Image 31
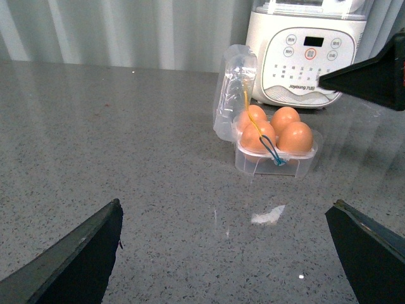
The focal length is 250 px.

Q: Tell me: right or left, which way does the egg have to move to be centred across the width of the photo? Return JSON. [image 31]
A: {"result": "left"}
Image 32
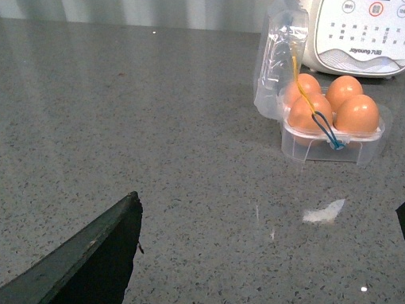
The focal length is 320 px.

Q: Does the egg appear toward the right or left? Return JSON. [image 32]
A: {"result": "right"}
